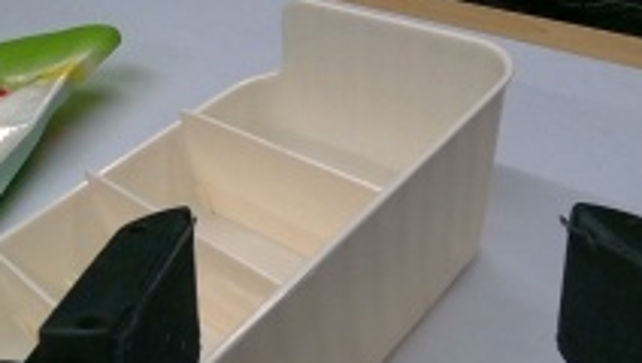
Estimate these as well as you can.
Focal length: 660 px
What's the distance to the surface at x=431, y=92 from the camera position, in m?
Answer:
0.278 metres
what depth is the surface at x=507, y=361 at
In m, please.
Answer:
0.250 metres
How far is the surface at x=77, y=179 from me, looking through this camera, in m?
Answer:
0.370 metres
